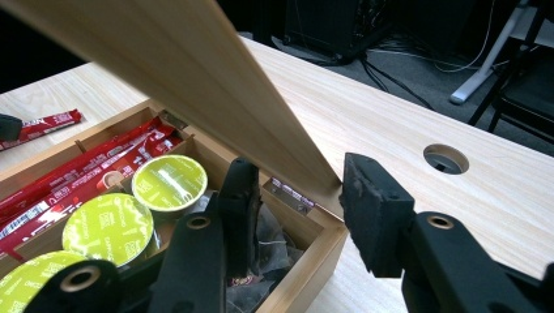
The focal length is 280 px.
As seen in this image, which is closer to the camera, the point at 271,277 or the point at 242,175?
the point at 242,175

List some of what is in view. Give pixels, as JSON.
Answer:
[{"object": "lid", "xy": [196, 85]}]

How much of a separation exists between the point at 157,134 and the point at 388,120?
29.2cm

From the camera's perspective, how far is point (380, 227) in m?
0.074

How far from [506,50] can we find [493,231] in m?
1.840

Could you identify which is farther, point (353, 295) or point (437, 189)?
point (437, 189)

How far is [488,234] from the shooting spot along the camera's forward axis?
0.865 feet

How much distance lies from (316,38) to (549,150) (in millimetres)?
1285

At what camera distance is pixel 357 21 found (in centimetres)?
164.7

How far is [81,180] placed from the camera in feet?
0.688

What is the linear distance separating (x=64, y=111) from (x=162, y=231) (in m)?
0.311

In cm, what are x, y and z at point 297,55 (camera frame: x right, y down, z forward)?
(13.8, -65.9, 182.6)

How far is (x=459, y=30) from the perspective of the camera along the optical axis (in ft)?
4.596

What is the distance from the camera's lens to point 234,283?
176 mm

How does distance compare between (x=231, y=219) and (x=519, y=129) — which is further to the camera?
(x=519, y=129)

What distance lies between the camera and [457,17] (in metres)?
1.382

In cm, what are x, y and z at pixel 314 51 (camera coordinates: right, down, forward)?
(25.4, -70.1, 187.1)

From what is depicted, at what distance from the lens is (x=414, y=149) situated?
344 millimetres
